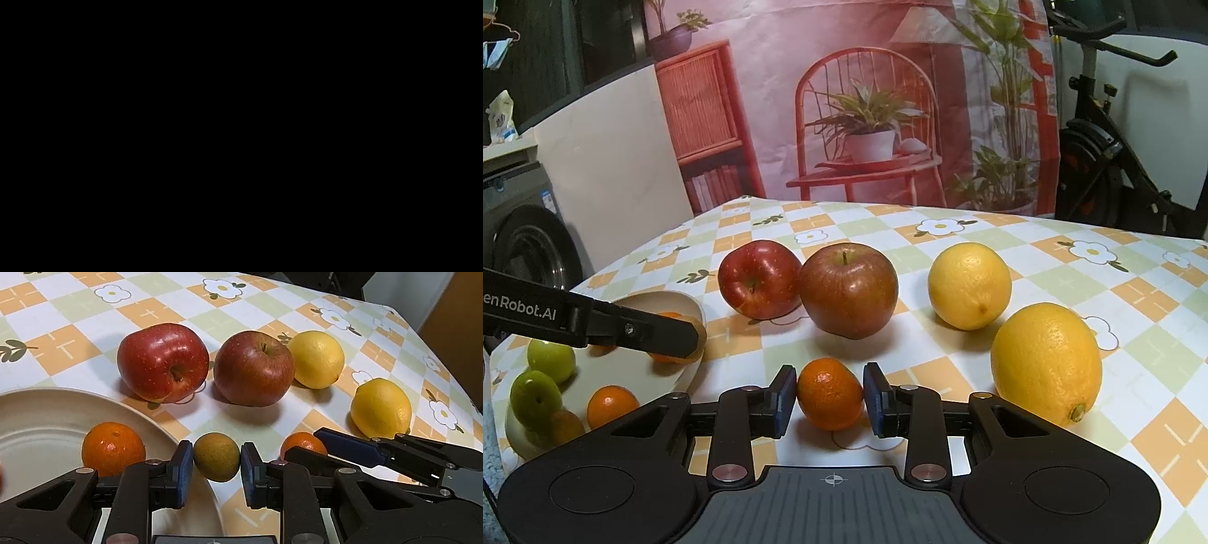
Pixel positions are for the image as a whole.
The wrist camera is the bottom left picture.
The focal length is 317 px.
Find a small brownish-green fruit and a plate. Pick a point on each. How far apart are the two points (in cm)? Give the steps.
Small brownish-green fruit: pixel (216, 456), depth ≈ 14.3 cm
Plate: pixel (45, 401), depth ≈ 19.2 cm
Difference in the image plane ≈ 11.8 cm
Depth difference = 19.2 − 14.3 = 4.9 cm
Total distance = √(difference in the image plane² + depth difference²) = √(11.8² + 4.9²) = 12.8 cm
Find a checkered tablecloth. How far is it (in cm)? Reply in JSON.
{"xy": [53, 326], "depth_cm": 28.2}
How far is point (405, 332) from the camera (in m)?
0.527
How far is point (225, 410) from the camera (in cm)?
26.4
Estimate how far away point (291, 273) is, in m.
1.339
